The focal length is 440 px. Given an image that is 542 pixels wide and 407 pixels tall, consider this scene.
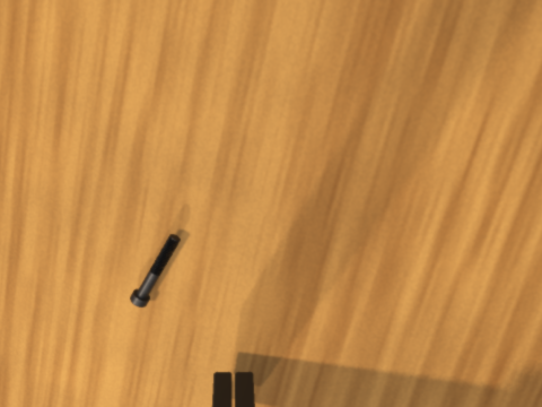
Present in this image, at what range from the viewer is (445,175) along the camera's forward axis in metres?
0.096

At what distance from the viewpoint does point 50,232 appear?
0.109 meters

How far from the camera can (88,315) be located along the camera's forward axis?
0.372 ft

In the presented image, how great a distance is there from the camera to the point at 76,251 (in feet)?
0.360

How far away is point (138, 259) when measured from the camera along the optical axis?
0.356 feet

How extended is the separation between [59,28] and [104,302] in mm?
68

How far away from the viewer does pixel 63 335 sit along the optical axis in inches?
4.55

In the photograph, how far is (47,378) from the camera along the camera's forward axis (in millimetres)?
119

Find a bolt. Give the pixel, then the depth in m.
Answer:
(155,273), 0.105 m

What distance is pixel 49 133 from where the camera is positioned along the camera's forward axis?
10.4 centimetres

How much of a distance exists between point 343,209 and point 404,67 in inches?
1.27

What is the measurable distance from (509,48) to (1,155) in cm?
11.7

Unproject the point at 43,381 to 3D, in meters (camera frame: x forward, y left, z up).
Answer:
(0.120, 0.064, -0.050)

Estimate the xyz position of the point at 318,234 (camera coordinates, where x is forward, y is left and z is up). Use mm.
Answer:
(102, -11, -7)

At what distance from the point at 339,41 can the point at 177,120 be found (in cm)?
3.9
